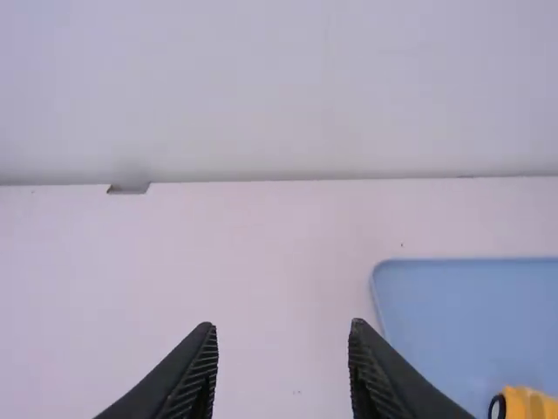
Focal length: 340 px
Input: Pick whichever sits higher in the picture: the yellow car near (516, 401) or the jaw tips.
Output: the jaw tips
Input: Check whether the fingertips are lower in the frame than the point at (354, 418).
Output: no
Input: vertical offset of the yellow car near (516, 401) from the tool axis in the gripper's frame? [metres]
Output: down by 0.173
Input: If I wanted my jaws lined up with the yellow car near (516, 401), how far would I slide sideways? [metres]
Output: right by 0.182
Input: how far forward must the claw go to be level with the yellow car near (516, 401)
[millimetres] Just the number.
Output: 103
